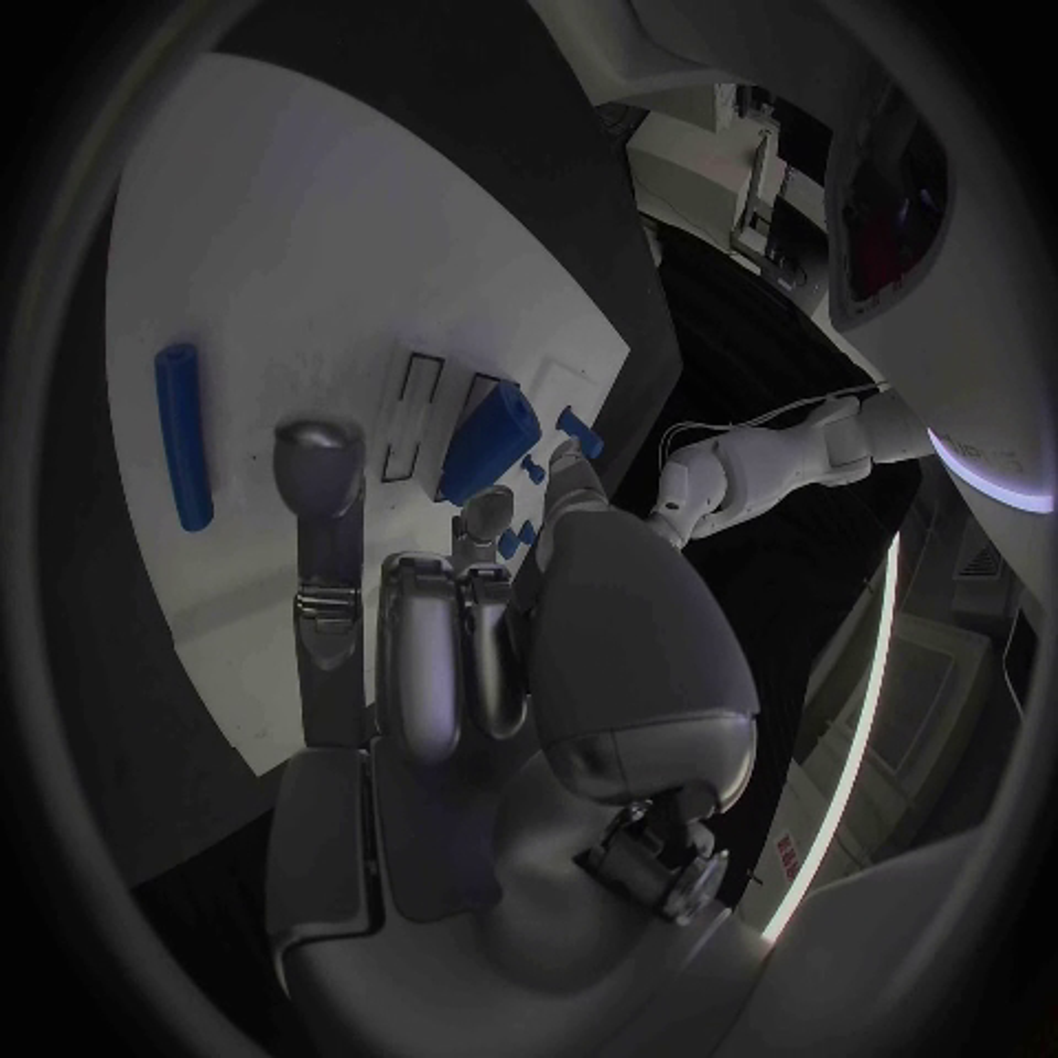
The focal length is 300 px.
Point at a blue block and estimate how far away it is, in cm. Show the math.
Location: (486, 441)
Endpoints: (441, 487), (526, 402)
Size in pixels = sqrt((526 - 441)^2 + (487 - 402)^2) = 120 px
Real size ≈ 6.3 cm
Depth = focal length * real size / size in pixels = 300 * 6.3 / 120 = 15.8 cm
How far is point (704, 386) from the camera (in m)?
1.124
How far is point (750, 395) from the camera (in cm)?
104.6
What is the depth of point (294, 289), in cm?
7.3
